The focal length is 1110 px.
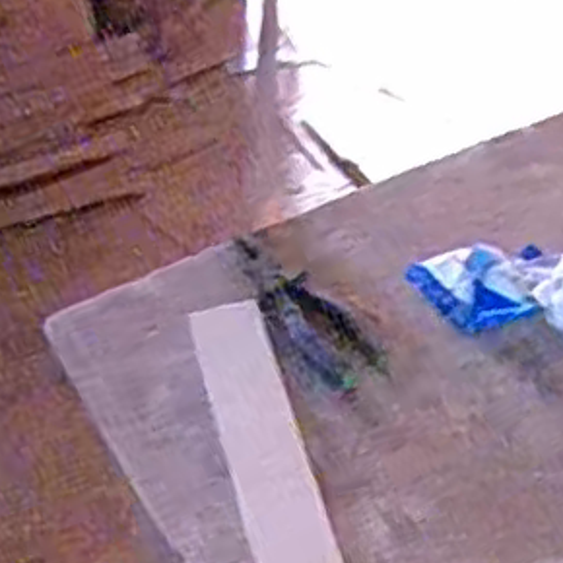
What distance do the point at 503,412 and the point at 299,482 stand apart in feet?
0.527

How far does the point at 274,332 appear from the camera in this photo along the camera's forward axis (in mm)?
831

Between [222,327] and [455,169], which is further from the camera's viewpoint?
[455,169]

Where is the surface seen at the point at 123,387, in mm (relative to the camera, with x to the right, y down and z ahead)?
(-120, 81, 836)

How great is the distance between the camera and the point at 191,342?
82.3cm

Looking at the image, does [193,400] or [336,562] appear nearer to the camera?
[336,562]

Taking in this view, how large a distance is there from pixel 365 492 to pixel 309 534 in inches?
2.04

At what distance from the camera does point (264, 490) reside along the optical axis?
74.4 cm

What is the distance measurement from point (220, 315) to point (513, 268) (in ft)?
0.729

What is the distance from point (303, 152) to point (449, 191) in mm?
1142

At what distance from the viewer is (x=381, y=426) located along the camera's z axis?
2.567ft

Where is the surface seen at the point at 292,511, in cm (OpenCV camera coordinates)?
(0.7, 15.4, 73.4)

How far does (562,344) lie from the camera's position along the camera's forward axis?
819mm

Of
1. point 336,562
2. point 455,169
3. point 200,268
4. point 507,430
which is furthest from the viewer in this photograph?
point 455,169

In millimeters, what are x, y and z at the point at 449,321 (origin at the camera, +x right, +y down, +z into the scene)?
(127, 30, 844)

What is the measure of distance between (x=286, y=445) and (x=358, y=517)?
0.073 meters

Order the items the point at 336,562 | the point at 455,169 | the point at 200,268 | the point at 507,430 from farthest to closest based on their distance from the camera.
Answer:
the point at 455,169
the point at 200,268
the point at 507,430
the point at 336,562

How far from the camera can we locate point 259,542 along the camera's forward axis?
2.346ft

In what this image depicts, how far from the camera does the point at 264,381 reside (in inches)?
31.45

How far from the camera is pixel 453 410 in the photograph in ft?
2.604

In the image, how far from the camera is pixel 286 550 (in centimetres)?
71.6

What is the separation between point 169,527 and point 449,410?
216 millimetres
